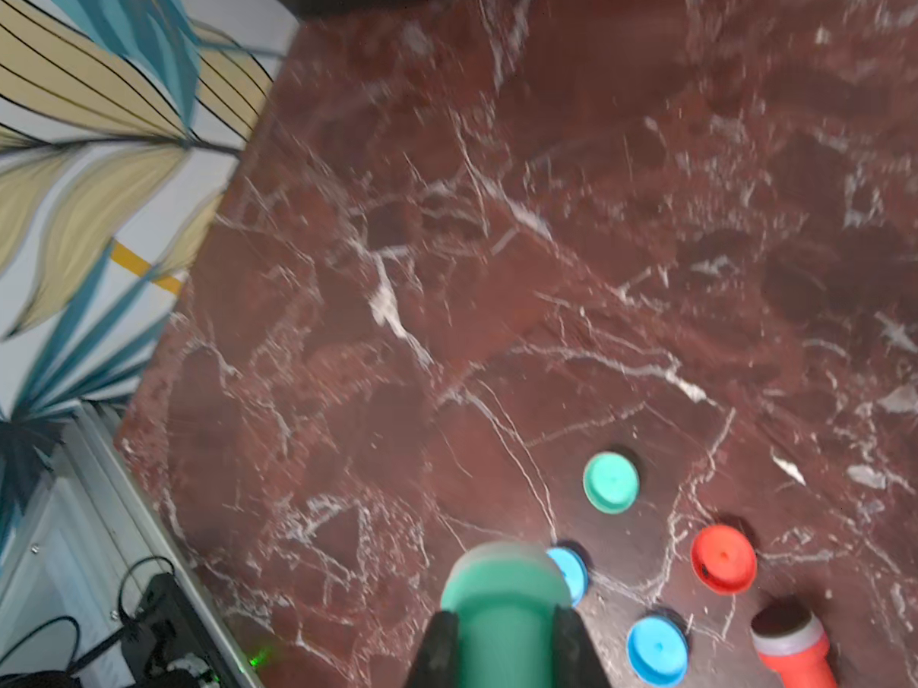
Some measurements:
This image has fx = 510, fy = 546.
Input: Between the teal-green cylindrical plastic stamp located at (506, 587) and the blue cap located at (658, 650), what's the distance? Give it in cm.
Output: About 18.2 cm
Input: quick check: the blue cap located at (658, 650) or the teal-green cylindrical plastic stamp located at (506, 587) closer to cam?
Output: The teal-green cylindrical plastic stamp
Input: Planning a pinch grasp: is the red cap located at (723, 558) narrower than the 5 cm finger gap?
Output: Yes
